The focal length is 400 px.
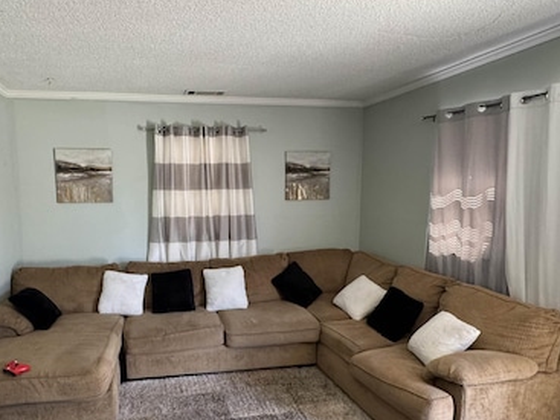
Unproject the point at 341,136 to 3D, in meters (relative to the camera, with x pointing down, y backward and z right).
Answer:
(-0.79, -4.67, 0.63)

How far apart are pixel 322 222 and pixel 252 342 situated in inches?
71.5

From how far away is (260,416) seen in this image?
265 cm

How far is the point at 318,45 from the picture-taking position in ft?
8.97

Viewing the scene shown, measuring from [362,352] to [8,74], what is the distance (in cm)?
339

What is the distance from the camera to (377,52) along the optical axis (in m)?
2.99

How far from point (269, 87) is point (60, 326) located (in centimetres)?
278

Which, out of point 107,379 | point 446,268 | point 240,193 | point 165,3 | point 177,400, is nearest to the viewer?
point 165,3

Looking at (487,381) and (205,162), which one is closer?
(487,381)

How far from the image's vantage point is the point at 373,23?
2440 mm

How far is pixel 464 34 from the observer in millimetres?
2733

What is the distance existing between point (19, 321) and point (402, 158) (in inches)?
144

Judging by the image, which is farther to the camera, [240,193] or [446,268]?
[240,193]

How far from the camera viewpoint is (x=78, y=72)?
2991mm

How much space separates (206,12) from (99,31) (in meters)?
0.66

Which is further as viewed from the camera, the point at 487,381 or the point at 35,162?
the point at 35,162

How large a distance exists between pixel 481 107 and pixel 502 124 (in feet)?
0.72

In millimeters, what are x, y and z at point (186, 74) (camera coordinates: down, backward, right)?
(-1074, -3182, -767)

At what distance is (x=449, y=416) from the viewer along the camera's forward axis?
224 centimetres

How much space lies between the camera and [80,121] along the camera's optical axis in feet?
12.1

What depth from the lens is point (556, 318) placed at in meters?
2.47

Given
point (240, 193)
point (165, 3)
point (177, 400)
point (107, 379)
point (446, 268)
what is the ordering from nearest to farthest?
point (165, 3), point (107, 379), point (177, 400), point (446, 268), point (240, 193)

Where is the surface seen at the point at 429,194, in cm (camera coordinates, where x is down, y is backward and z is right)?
(-11, -369, 124)
